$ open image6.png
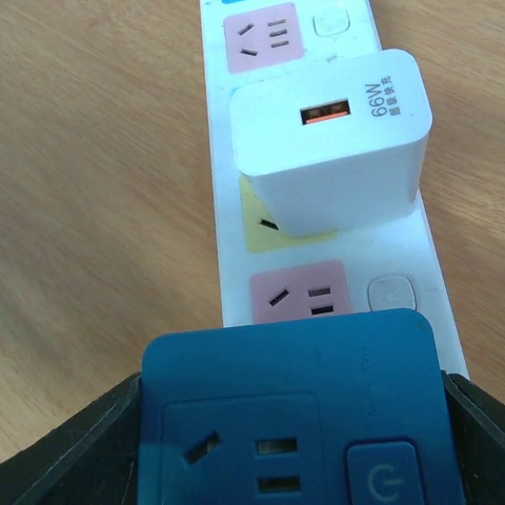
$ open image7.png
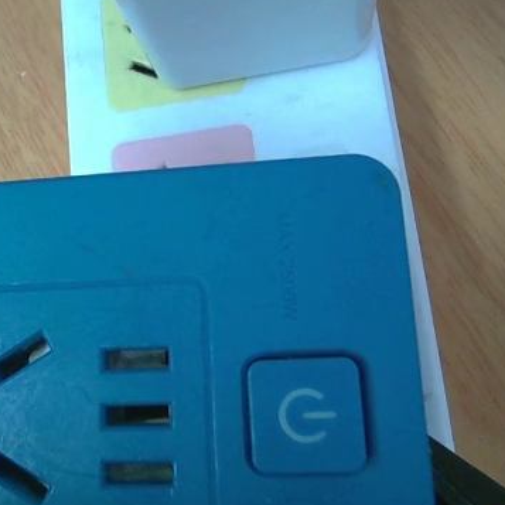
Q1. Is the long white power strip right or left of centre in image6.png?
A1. right

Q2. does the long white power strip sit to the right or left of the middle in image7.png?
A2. left

